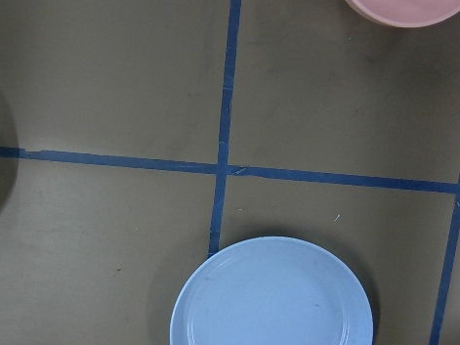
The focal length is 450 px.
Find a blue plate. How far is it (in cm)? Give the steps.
Pixel: (272, 324)
Edges: (170, 332), (372, 332)
Size in the image = 372 - 170 = 202 px
Actual size ~ 20.1 cm
Depth = focal length * actual size / size in the image = 450 * 20.1 / 202 = 44.8 cm
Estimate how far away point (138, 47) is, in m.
0.426
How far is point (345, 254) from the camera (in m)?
0.459
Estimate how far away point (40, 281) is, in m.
0.461
